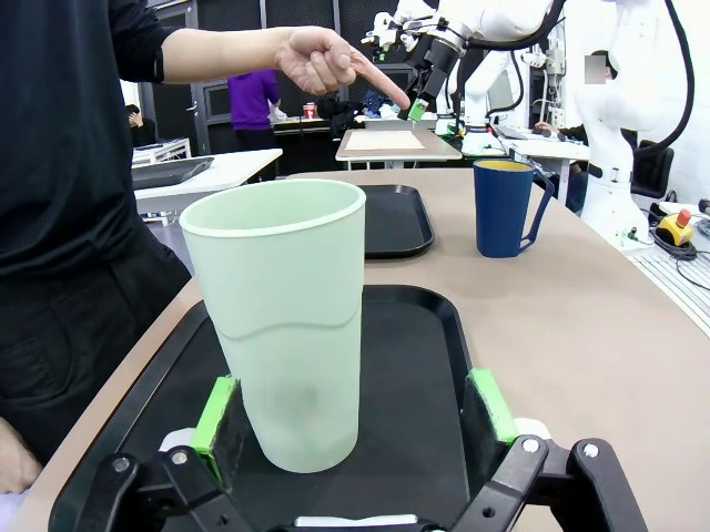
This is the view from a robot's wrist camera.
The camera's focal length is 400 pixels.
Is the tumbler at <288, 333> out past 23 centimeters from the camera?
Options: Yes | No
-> No
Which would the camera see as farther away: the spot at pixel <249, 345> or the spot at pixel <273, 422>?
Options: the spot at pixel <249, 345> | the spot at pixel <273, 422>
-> the spot at pixel <273, 422>
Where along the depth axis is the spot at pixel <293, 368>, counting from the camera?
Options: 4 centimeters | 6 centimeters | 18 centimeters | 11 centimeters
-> 18 centimeters
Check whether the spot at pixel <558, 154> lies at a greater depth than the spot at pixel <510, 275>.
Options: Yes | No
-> Yes
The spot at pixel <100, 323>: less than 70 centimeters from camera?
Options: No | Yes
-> Yes
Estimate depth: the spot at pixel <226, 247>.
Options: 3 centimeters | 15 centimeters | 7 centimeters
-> 15 centimeters
